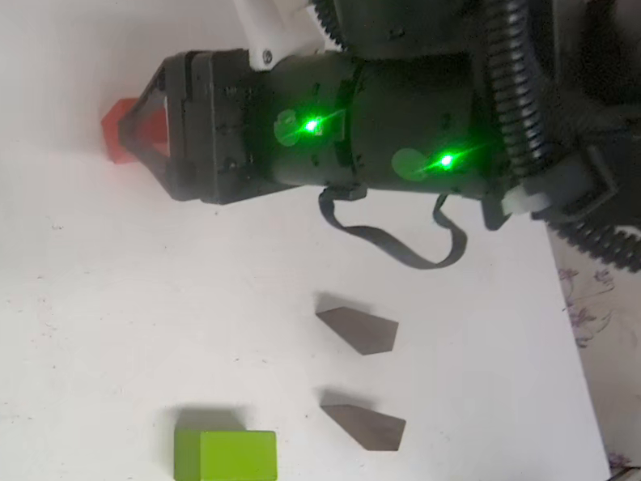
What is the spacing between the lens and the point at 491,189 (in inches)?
8.38

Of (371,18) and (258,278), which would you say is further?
(258,278)

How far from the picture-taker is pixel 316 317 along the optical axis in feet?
1.471

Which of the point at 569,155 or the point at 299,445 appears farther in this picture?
the point at 299,445

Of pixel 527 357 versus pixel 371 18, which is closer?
pixel 371 18

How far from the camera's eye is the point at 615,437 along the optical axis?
0.813 m

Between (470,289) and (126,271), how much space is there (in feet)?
1.289

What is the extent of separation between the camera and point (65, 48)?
0.341 meters

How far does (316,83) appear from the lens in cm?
24.6

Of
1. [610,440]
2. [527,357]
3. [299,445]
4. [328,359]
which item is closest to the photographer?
[299,445]

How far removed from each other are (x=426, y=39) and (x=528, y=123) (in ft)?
0.128

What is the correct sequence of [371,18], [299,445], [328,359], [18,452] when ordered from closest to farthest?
[371,18] → [18,452] → [299,445] → [328,359]

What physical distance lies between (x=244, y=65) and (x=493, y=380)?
0.450m

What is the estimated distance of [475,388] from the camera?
1.905 ft

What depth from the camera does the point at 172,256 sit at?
14.19 inches

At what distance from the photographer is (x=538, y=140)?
0.196m

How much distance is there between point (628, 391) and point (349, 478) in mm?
512

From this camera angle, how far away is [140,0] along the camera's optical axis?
398 mm

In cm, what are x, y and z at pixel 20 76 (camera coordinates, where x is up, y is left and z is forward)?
(9.6, 18.3, 31.2)

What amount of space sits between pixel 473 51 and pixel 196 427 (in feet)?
0.836

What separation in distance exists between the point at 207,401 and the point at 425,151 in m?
0.217

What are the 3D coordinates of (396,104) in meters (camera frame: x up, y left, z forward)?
(0.044, -0.024, 0.216)

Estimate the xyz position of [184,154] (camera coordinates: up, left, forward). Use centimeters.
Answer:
(3.9, 6.7, 26.2)
